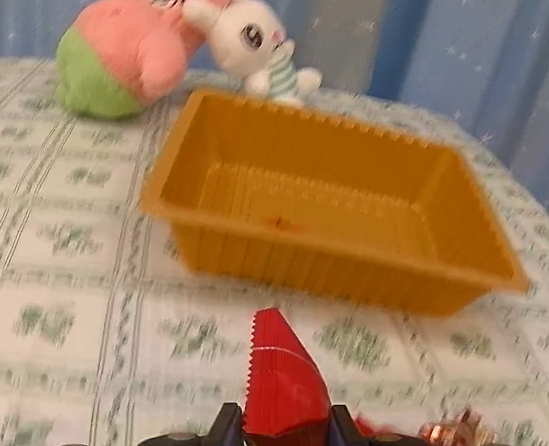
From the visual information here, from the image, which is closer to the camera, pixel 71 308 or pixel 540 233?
pixel 71 308

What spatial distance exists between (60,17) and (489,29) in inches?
30.79

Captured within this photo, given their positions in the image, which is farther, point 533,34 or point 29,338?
point 533,34

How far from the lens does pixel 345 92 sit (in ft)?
2.63

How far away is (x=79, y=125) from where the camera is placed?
0.50 meters

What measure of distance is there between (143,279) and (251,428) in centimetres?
22.3

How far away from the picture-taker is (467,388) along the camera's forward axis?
307 mm

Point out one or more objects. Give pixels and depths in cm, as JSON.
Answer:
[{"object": "orange plastic tray", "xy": [328, 206], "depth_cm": 45.6}, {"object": "red foil snack packet", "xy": [285, 390], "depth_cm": 13.7}, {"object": "white rabbit", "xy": [258, 39], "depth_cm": 54.0}]

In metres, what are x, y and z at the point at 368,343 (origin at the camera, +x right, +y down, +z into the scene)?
(0.064, 0.080, 0.326)

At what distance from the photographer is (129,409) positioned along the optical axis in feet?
0.81

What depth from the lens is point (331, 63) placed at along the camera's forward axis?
31.01 inches

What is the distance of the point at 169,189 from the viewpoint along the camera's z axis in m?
0.33

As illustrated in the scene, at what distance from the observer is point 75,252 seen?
341mm

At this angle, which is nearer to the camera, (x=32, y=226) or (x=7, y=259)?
(x=7, y=259)

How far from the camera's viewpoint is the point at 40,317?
0.28 metres

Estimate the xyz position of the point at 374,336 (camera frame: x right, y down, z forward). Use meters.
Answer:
(0.069, 0.077, 0.334)

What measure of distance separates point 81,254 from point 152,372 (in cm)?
11.7

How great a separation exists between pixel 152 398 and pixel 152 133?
328 mm
